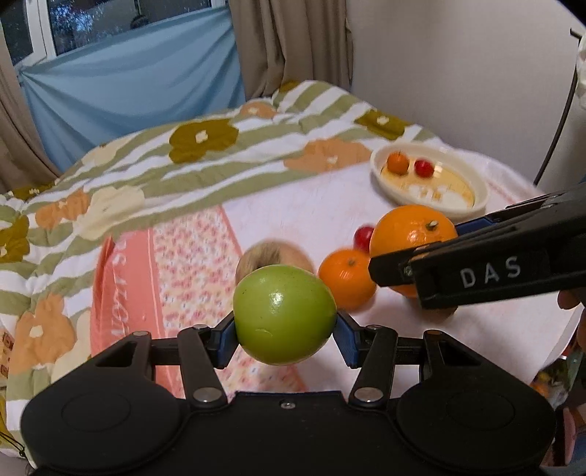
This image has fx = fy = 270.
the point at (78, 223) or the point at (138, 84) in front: the point at (78, 223)
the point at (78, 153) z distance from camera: 110 centimetres
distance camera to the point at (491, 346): 22 centimetres
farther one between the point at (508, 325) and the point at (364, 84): the point at (364, 84)
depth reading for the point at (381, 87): 120 centimetres
